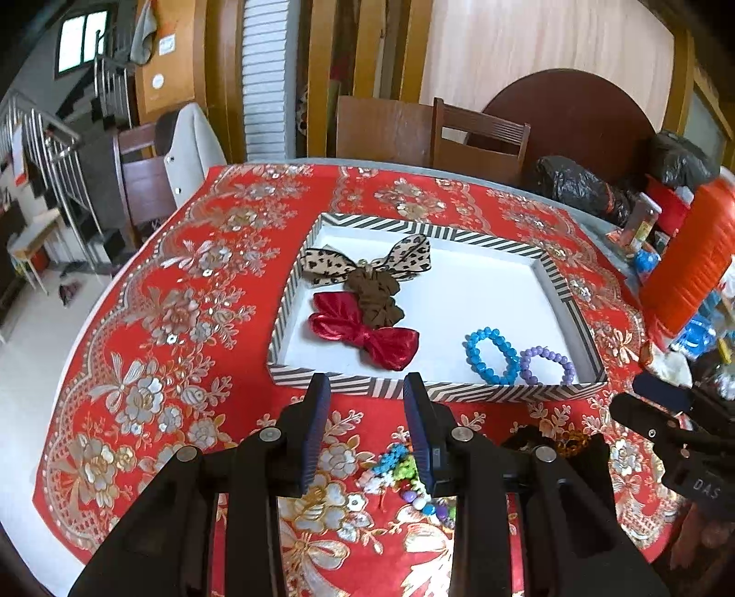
Estimate the camera's range to the red floral tablecloth at (183,322).

approx. 26.0 cm

Let me know the depth of the brown scrunchie at (374,299).

approx. 27.1 cm

Let me know the depth of the leopard bow at (404,256).

approx. 29.5 cm

How far off is the striped-rim white tray at (460,394) from whoever took this picture?

approx. 21.3 cm

